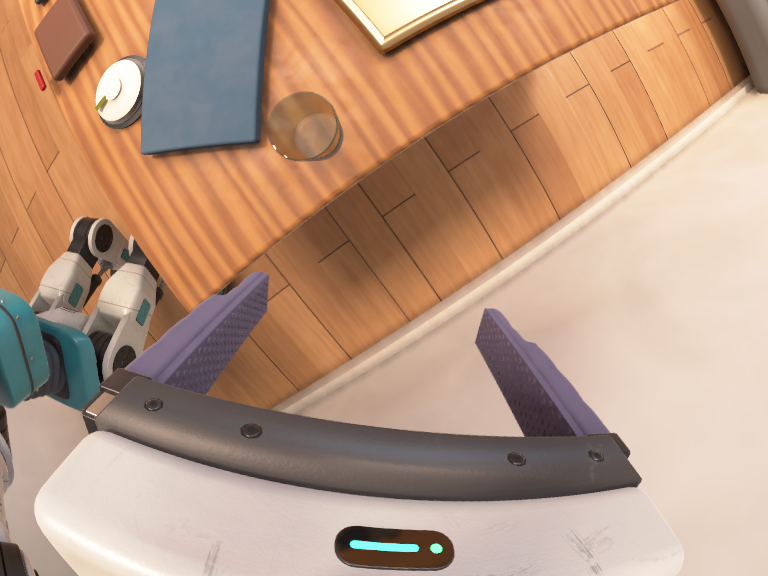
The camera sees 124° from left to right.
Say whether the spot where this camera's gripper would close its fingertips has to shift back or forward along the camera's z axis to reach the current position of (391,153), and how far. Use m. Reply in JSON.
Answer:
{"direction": "forward", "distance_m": 0.241}

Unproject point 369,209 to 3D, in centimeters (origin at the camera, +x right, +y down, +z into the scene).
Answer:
(-5.0, -27.1, 120.5)

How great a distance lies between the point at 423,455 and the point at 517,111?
131.2cm

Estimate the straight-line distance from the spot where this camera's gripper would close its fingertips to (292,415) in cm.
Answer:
13.6

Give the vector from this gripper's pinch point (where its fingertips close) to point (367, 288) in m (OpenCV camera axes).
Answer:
(-0.055, -0.011, 1.085)

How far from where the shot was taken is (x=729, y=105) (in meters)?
0.955

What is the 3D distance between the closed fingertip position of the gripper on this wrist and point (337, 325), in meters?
1.149

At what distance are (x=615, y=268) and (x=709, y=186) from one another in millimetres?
484

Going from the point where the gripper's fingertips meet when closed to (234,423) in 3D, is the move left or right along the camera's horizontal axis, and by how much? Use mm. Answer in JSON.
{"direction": "left", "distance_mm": 27}

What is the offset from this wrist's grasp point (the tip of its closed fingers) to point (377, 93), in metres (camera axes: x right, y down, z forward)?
(-0.004, -0.271, 0.214)

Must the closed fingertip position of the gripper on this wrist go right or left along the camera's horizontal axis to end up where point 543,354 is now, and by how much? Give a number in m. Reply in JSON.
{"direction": "right", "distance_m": 0.080}

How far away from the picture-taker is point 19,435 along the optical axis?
102.4 cm

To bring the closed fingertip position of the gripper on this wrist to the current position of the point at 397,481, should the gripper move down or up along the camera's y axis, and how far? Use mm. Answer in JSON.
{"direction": "down", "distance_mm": 24}

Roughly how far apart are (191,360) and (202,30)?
49.4 centimetres

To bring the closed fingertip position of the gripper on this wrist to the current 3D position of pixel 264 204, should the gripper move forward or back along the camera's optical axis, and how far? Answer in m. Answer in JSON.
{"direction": "forward", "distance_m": 0.257}

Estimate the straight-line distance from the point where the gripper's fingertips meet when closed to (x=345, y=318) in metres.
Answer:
1.134

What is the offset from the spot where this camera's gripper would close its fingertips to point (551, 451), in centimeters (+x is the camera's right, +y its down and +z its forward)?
(4.6, 2.7, -13.4)

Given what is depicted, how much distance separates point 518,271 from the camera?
1.199 metres

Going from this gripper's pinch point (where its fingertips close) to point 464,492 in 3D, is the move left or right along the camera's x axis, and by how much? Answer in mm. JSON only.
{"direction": "right", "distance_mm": 21}

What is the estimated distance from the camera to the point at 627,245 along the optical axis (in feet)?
2.861
